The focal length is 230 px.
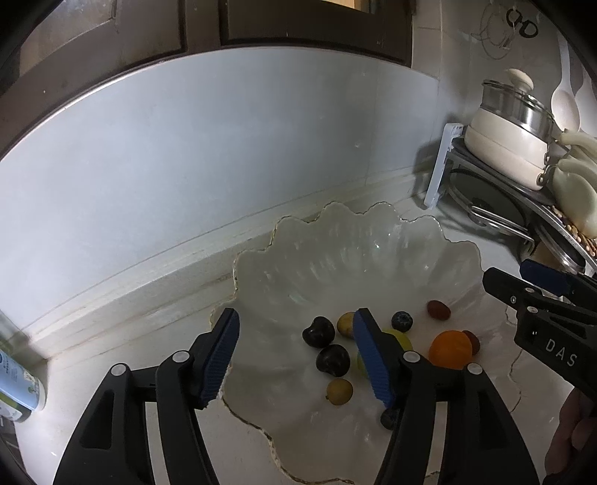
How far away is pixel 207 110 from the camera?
6.39 inches

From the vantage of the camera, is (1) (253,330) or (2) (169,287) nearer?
(1) (253,330)

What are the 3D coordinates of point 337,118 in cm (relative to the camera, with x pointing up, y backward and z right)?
(15.9, -23.8, 5.0)

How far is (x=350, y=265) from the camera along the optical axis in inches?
10.07

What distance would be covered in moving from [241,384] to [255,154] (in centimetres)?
20.7

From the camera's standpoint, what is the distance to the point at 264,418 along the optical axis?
12.1 centimetres

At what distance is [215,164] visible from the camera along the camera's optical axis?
20.1cm

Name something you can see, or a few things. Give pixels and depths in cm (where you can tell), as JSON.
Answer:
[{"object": "blueberry", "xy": [402, 321], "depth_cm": 20.3}, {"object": "scalloped glass bowl", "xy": [373, 254]}]

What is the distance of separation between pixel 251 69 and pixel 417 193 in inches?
15.24

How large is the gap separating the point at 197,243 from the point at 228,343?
0.578 feet

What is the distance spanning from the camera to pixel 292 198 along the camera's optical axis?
281 millimetres

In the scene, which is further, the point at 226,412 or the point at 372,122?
the point at 372,122

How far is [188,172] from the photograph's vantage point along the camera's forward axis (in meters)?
0.19

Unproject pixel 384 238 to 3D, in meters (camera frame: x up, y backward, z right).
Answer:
(0.016, -0.256, 0.105)

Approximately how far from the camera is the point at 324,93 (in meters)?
0.21

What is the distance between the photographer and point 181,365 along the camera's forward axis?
0.07 m

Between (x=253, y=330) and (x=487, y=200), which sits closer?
(x=253, y=330)

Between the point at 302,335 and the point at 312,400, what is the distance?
0.199ft
